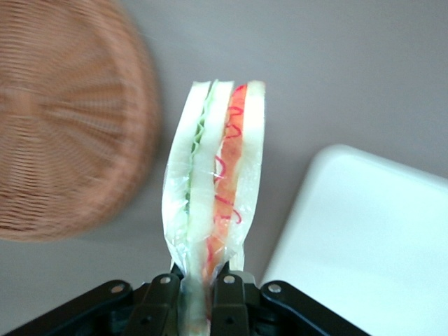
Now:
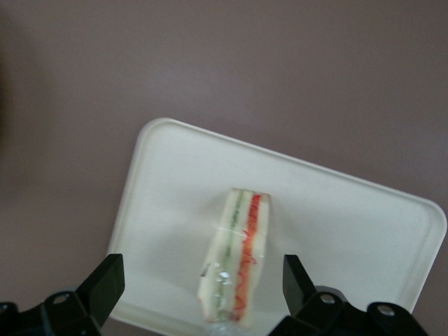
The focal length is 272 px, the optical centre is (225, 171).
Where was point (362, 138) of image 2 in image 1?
out of view
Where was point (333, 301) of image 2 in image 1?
on the gripper
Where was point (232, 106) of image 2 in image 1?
[403, 128]
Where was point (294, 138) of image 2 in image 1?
out of view
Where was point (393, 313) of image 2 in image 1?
on the gripper
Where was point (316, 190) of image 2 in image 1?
out of view
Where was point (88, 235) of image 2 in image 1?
hidden
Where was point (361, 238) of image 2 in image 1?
out of view
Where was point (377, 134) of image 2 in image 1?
out of view
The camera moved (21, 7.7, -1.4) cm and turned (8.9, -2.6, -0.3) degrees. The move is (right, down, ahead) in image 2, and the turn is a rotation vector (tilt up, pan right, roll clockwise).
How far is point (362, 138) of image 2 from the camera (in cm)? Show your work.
Same point in image 1: out of view, so can't triangulate
Depth by eye ≈ 31.3 cm
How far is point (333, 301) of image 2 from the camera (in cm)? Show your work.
Same point in image 1: it moves with the camera, so can't triangulate
Depth by eye ≈ 10.2 cm
